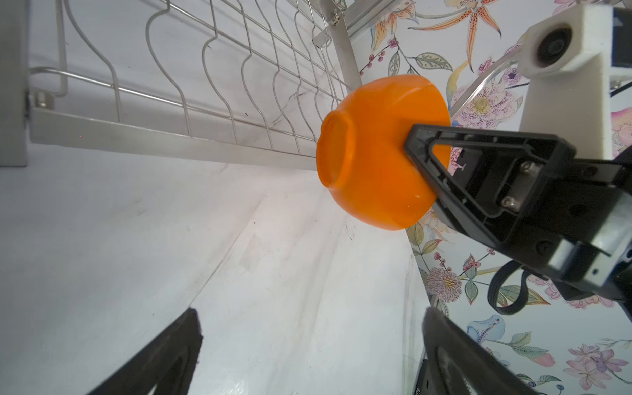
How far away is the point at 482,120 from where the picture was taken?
52.2 cm

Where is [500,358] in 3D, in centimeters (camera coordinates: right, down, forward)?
(45.9, 37.3, 57.9)

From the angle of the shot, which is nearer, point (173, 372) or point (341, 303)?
point (173, 372)

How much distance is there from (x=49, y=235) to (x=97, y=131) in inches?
2.75

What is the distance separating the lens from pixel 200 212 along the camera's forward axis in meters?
0.190

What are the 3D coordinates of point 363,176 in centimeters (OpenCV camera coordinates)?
(3.1, -1.3, 15.1)

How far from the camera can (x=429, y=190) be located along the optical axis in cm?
14.7

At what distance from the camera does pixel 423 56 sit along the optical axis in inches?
22.18

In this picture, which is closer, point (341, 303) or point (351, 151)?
point (351, 151)

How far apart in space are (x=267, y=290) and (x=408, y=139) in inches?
6.97

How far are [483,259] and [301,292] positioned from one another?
52.7cm

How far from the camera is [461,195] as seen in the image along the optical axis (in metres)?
0.135

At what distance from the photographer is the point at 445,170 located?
0.134 metres

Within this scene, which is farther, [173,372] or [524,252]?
[524,252]

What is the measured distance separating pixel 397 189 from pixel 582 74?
121mm

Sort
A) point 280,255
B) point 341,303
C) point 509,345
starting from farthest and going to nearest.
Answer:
point 509,345 → point 341,303 → point 280,255

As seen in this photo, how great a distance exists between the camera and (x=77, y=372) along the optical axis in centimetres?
12.0

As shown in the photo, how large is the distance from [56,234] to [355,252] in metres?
0.323

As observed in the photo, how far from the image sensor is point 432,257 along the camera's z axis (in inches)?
24.76

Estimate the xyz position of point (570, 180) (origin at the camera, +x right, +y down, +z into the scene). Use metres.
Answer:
(0.140, -0.009, 0.127)

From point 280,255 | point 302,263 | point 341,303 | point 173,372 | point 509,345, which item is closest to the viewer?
point 173,372

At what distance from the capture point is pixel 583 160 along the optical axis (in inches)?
5.01

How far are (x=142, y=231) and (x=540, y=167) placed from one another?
0.812 feet
